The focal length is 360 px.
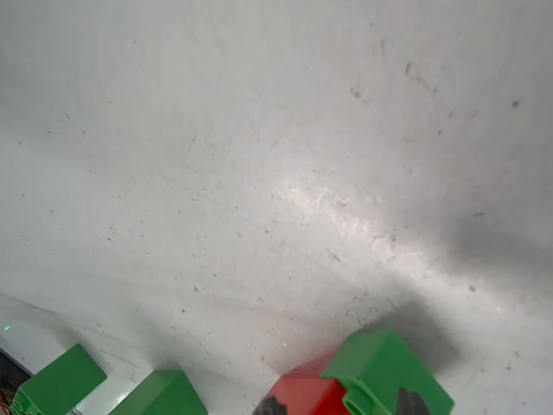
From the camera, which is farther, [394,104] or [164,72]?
[164,72]

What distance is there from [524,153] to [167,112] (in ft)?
0.400

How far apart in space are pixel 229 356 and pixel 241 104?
12.3cm

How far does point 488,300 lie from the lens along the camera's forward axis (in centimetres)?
10.4

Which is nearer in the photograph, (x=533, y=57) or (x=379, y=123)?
(x=533, y=57)

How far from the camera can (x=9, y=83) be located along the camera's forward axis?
198mm

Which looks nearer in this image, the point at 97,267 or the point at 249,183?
the point at 249,183

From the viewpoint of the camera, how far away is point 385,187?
0.358 ft

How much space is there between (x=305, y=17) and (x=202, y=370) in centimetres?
17.9

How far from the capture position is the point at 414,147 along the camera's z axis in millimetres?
99

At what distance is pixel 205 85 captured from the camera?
132mm

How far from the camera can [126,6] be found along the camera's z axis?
13.8cm

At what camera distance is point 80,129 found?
0.593ft

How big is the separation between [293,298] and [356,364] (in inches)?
1.53

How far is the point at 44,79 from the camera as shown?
0.181 metres

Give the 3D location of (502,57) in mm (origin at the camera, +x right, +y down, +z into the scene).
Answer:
(54, -33, 79)

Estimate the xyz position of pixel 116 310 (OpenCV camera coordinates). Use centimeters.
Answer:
(-9.1, 5.7, 23.6)

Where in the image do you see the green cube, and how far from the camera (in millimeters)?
(387, 374), 114 millimeters
